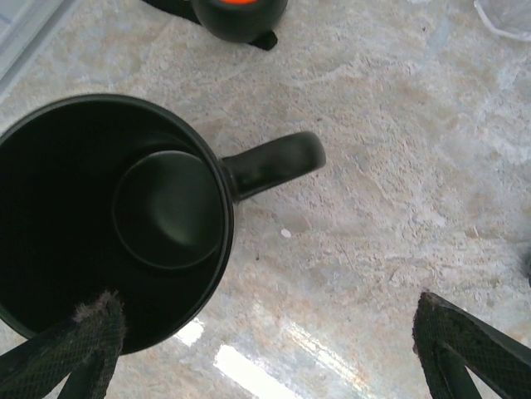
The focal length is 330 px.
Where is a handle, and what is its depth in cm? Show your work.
Position in the image: (279, 161)
Opposite edges: (268, 143), (282, 183)
Size in the image = √((282 − 268)² + (183 − 143)²) = 42 px
Physical size ≈ 1.6 cm
Distance = focal length × physical size ÷ size in the image = 330 × 1.6 ÷ 42 = 12.6 cm
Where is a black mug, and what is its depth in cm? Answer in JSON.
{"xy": [119, 199], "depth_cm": 18.7}
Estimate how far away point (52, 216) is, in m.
0.13
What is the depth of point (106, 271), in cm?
15.7
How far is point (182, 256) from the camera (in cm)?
19.0
